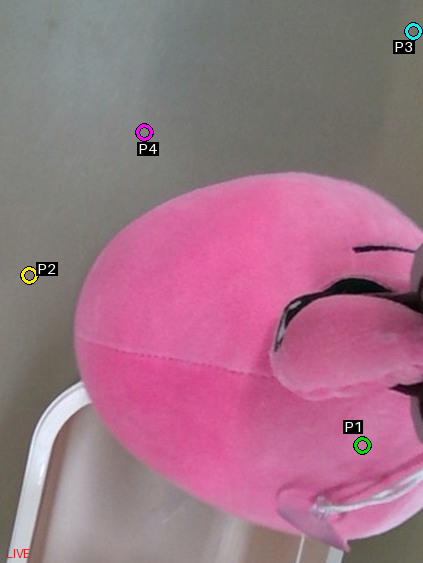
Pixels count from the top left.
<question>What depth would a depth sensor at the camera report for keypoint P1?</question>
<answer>about 16.9 cm</answer>
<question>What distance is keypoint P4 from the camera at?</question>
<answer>about 48.3 cm</answer>
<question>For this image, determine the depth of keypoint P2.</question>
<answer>about 47.9 cm</answer>
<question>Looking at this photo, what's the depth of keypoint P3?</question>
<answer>about 51.8 cm</answer>
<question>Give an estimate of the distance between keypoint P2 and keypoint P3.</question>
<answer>about 40.6 cm</answer>
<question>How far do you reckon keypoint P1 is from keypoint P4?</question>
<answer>about 37.5 cm</answer>
